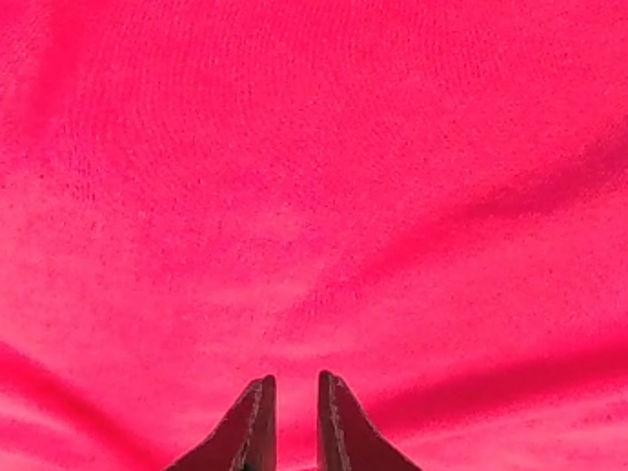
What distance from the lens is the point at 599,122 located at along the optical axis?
167 mm

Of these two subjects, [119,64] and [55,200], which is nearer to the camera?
[119,64]

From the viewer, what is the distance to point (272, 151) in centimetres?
17.6

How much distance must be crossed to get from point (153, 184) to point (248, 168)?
25mm

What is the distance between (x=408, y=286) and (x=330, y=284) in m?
0.022

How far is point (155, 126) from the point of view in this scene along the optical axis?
17.2cm

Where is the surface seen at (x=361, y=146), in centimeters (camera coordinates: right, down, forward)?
(1.1, -2.1, 17.3)

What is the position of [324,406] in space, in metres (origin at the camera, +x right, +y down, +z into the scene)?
(0.002, 0.032, 0.129)

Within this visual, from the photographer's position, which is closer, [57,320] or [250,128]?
[250,128]

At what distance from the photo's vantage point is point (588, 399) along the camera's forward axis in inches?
8.75

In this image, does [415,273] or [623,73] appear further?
[415,273]

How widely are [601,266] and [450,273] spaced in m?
0.040

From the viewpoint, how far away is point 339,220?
0.188m

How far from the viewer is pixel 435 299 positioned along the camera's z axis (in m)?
0.203

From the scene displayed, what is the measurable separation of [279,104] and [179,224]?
45 millimetres

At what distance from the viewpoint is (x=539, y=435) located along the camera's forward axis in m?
0.242

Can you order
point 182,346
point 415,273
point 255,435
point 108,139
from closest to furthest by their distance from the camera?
point 255,435
point 108,139
point 415,273
point 182,346

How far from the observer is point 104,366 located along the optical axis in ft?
0.753

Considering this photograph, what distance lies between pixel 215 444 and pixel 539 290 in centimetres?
12.5

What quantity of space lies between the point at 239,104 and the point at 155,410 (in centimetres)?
12.4

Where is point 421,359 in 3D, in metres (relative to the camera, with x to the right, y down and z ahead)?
(0.033, 0.038, 0.219)

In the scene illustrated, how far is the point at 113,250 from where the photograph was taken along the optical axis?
0.648ft

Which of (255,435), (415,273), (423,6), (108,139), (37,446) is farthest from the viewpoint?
(37,446)
